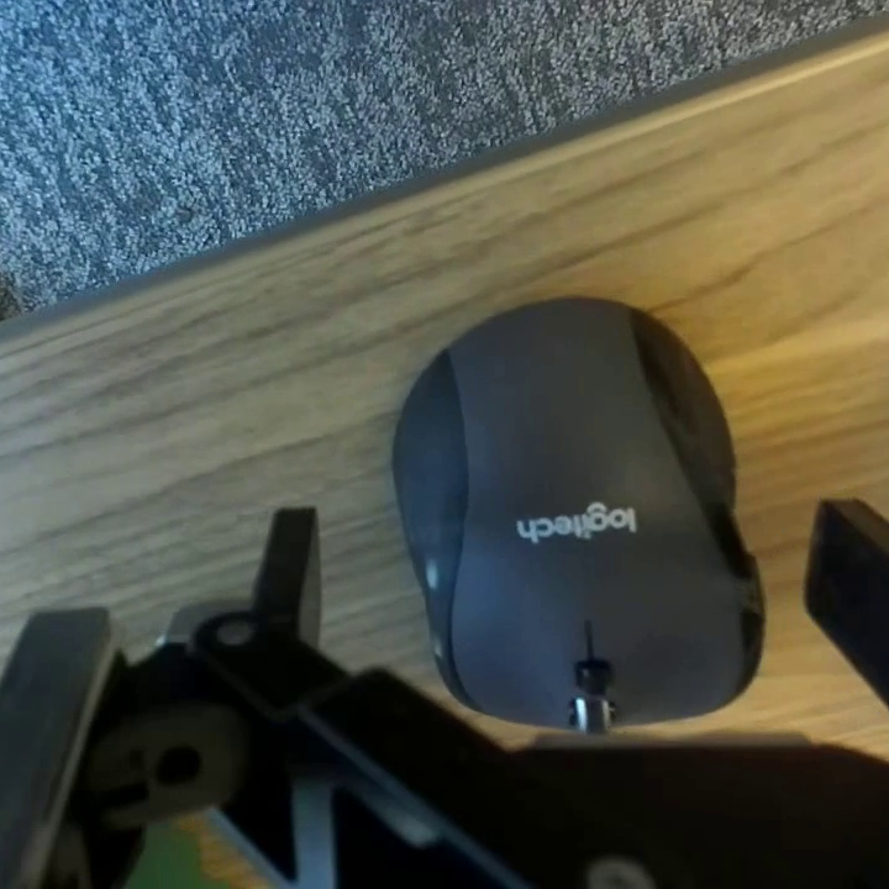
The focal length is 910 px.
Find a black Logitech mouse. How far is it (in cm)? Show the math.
Pixel: (584, 566)
Edges: (409, 549), (735, 485)
Size in pixels = sqrt((735 - 409)**2 + (549 - 485)**2) = 332 px
Physical size ~ 6.2 cm
Depth = focal length * physical size / size in pixels = 910 * 6.2 / 332 = 17.0 cm
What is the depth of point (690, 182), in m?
0.17
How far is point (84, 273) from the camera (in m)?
0.97
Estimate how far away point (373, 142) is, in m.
0.90
